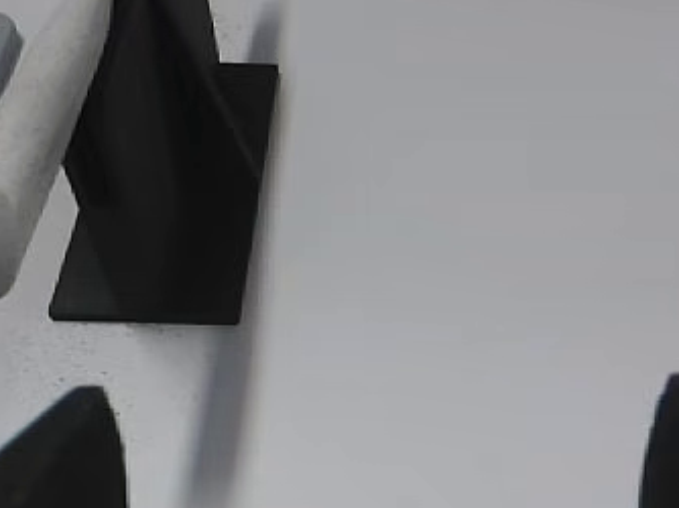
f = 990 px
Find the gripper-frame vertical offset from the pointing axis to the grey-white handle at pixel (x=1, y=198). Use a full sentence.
The up/down move of the end effector in its own frame that lines it up with the grey-white handle at pixel (x=1, y=198) is 2.1cm down.
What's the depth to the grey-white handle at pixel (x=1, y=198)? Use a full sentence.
Along the camera's viewing axis, the grey-white handle at pixel (x=1, y=198) is 25.8cm out.
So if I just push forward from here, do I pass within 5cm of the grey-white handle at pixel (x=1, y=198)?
no
